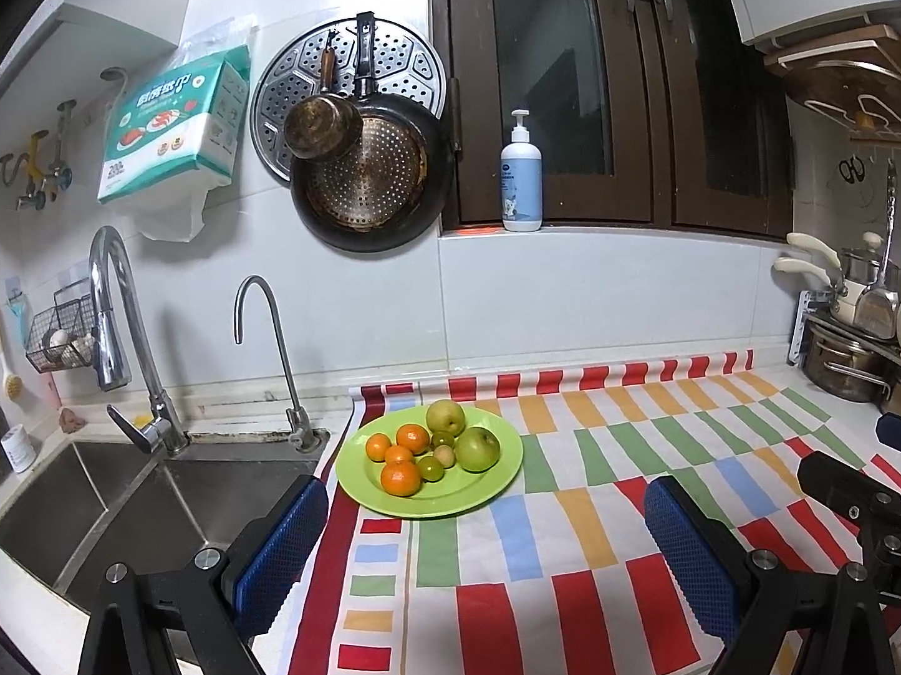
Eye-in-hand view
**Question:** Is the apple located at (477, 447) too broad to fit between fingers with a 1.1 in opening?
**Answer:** yes

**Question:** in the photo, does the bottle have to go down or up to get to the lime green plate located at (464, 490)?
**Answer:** down

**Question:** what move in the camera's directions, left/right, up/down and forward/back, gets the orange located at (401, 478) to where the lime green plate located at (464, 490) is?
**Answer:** 2.5 in to the right, 0.5 in down and 0.4 in forward

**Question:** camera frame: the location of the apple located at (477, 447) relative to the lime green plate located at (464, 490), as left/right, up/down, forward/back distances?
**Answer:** 0.6 in to the right, 1.7 in up and 0.7 in forward

